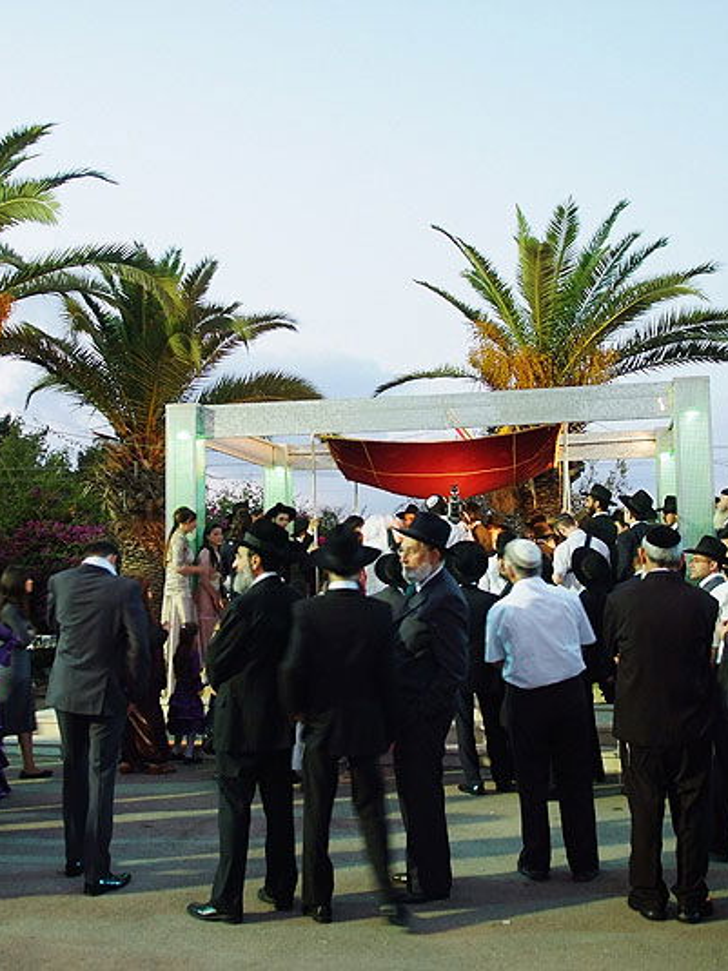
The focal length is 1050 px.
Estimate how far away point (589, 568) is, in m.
7.025
